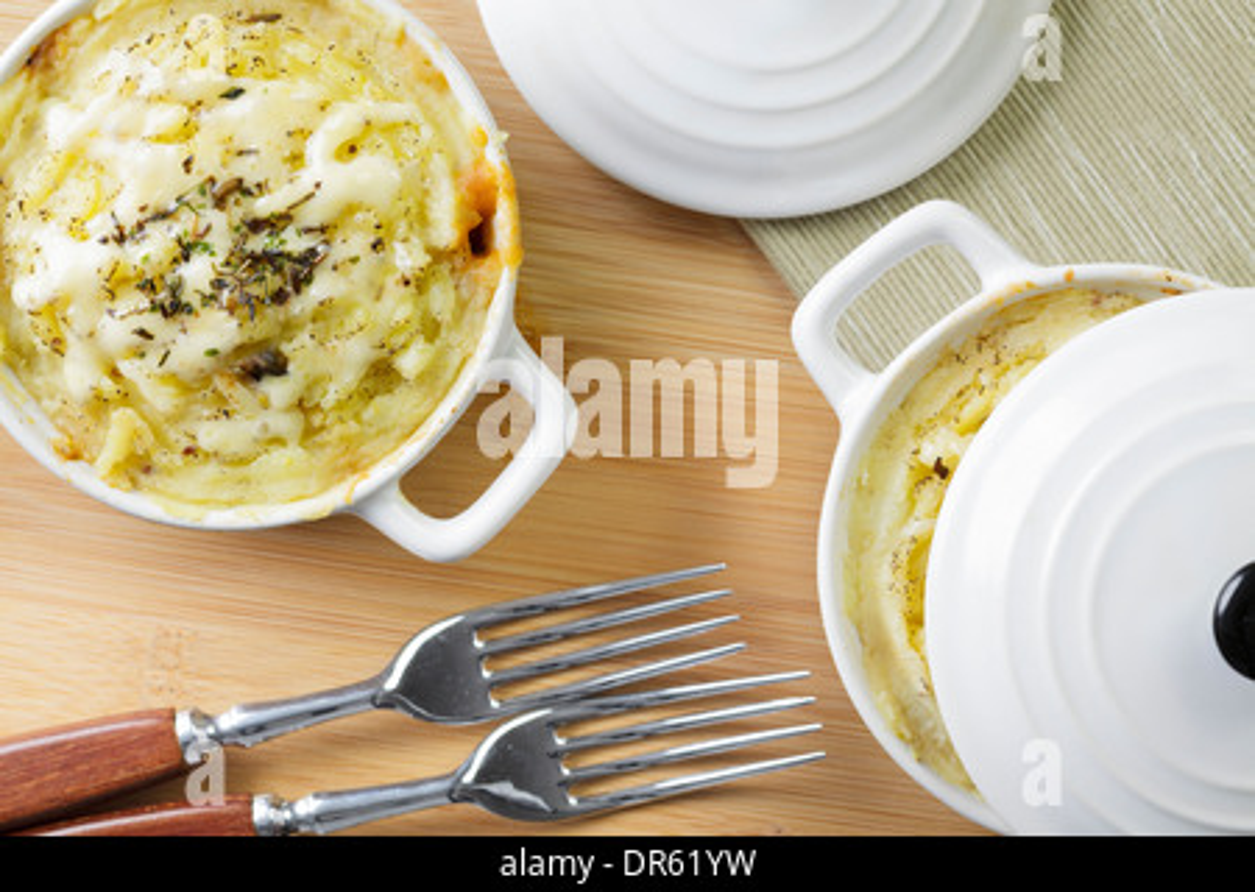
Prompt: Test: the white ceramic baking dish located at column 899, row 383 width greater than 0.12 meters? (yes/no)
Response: no

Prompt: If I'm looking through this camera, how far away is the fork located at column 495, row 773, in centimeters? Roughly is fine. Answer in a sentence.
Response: The fork located at column 495, row 773 is at a depth of 44 centimeters.

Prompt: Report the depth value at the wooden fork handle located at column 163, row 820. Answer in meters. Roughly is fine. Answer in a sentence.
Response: The wooden fork handle located at column 163, row 820 sits 0.43 meters from the camera.

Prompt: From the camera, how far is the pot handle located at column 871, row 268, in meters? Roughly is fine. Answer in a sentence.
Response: The range from the camera to the pot handle located at column 871, row 268 is 0.41 meters.

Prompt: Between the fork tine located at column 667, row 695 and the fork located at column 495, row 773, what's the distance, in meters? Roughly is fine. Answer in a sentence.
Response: Taking depth into account, the fork tine located at column 667, row 695 and the fork located at column 495, row 773 are 0.04 meters apart.

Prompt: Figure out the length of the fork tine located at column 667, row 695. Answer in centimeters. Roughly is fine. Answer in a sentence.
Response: The longest side of the fork tine located at column 667, row 695 is approximately 5 centimeters.

